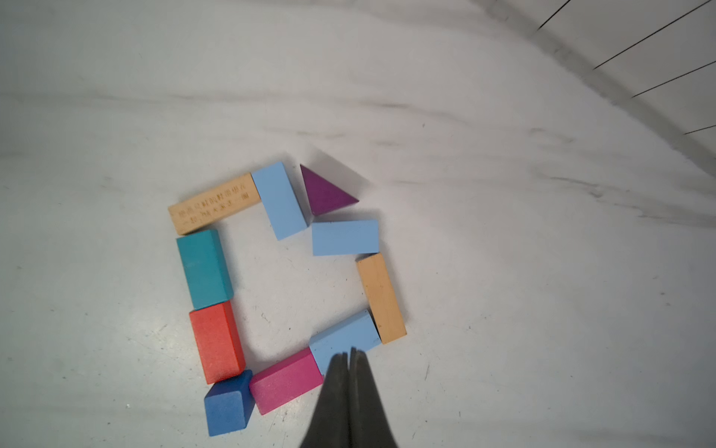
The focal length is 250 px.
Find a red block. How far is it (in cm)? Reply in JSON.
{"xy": [217, 340], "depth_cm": 21.0}
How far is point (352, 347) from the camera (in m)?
0.22
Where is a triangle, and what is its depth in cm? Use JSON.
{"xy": [325, 191], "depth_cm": 20.6}
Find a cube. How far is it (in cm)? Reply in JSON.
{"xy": [228, 406], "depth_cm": 19.4}
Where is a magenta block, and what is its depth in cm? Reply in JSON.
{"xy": [284, 381], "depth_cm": 21.5}
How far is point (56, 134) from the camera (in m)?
0.21
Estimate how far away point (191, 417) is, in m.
0.22
